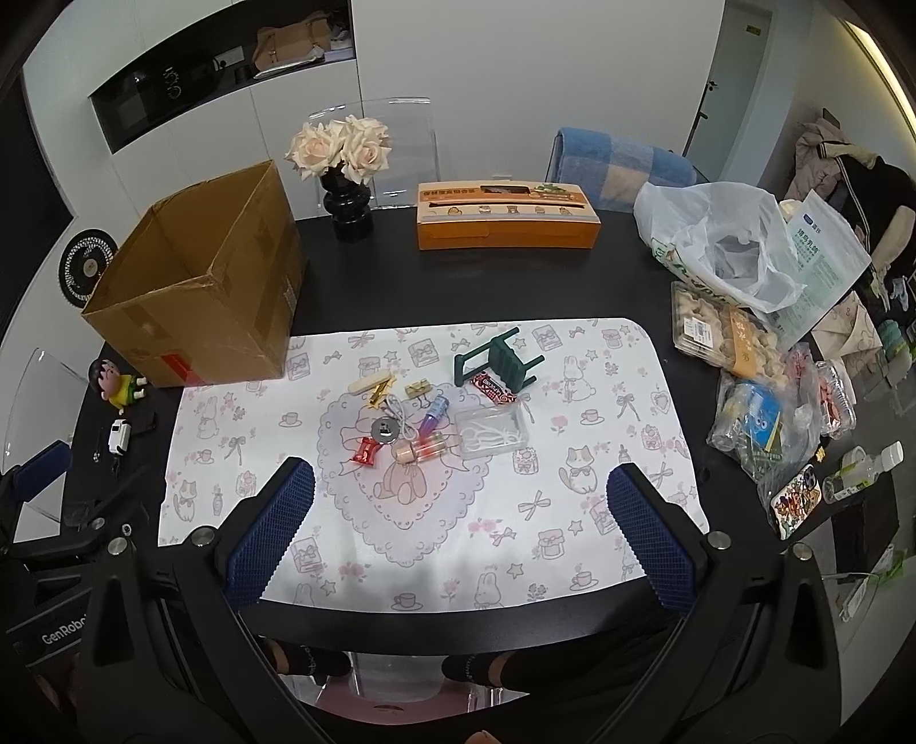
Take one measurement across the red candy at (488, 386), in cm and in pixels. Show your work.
True size ≈ 6.1 cm
Edges: (474, 375), (510, 403)
Size in the image = √((510 − 474)² + (403 − 375)²) = 46 px
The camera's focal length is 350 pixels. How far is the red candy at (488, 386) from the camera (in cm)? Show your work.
Distance from the camera = focal length × true size / size in the image = 350 × 6.1 / 46 = 46.4 cm
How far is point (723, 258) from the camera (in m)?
0.580
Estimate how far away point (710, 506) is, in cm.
37.5
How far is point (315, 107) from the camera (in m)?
0.988
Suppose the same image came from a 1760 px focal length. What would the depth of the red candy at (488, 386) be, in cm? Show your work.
Distance from the camera = focal length × true size / size in the image = 1760 × 6.1 / 46 = 233.4 cm
